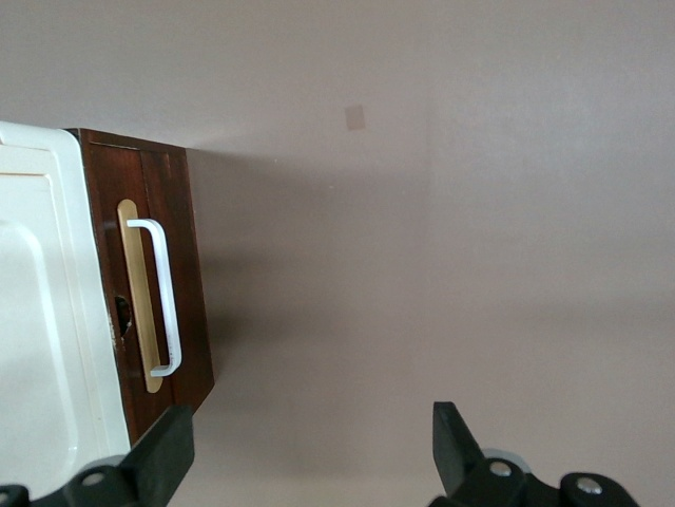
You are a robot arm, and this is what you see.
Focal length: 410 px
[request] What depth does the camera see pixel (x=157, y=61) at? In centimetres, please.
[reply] 53 centimetres
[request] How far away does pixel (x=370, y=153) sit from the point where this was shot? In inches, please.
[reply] 21 inches
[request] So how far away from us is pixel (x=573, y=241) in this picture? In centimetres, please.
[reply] 54 centimetres
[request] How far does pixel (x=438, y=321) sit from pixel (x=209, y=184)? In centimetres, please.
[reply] 37 centimetres
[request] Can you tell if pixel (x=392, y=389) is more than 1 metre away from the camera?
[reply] No
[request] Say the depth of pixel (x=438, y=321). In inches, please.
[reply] 22 inches
